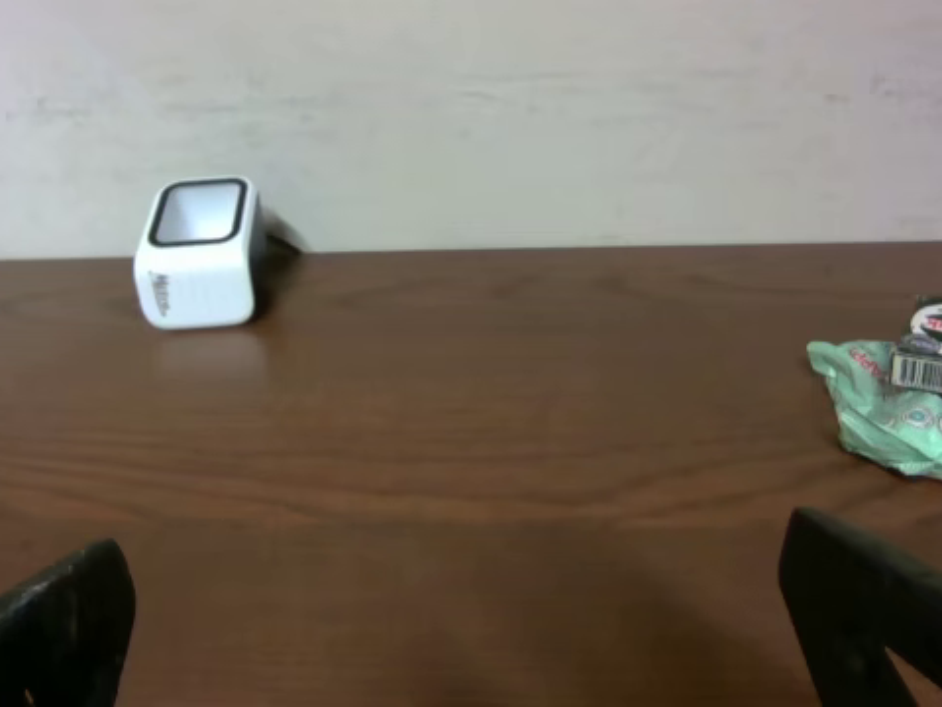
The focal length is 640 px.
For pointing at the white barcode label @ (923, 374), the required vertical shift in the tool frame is down.
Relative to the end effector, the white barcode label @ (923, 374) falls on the right.
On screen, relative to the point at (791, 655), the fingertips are higher.
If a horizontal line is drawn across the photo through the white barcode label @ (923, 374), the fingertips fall below it.
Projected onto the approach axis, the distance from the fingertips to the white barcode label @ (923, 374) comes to 9.0 in.
